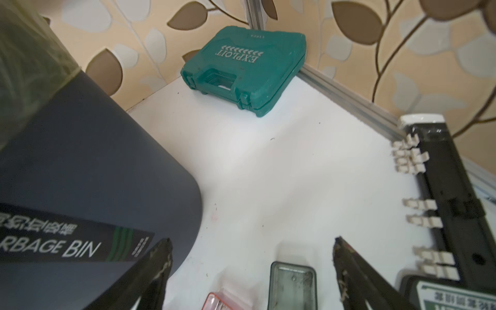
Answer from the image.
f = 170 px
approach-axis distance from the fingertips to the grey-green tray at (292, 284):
5.4 centimetres.
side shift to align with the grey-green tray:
4.6 centimetres right.
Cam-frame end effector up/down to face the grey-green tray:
Down.
